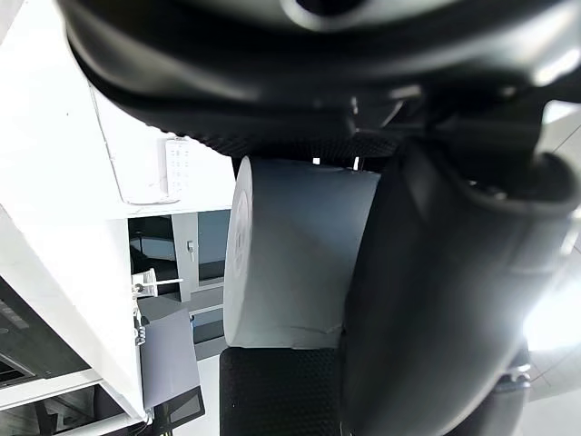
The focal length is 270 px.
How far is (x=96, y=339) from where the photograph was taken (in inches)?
20.20

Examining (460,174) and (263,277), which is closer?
(460,174)

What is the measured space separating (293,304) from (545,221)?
55 millimetres

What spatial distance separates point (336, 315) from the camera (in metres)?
0.074

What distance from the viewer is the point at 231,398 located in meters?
0.074

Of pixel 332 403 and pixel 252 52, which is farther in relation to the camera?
pixel 332 403

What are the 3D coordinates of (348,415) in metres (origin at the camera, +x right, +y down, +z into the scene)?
(0.011, 0.046, 0.067)

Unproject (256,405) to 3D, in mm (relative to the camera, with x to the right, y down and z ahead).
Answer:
(-12, 45, 71)

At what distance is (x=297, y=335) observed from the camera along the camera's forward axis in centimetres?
7.3

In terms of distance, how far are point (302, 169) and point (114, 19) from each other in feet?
0.169

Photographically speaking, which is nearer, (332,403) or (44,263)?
(332,403)

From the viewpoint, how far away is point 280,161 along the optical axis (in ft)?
0.271

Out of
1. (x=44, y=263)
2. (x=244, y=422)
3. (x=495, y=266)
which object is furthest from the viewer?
(x=44, y=263)

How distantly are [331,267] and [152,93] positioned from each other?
2.19 inches

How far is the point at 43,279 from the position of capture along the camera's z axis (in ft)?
1.140

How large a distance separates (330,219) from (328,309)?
0.025 metres

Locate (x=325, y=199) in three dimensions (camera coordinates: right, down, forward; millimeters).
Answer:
(6, -9, 77)

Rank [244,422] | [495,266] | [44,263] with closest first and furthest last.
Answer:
[495,266] → [244,422] → [44,263]

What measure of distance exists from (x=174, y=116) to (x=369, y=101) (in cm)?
3.9

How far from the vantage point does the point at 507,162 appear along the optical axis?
4.8cm

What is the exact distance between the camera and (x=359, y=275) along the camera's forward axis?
6.7 centimetres

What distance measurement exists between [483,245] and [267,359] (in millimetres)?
60

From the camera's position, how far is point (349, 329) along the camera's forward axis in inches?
2.72
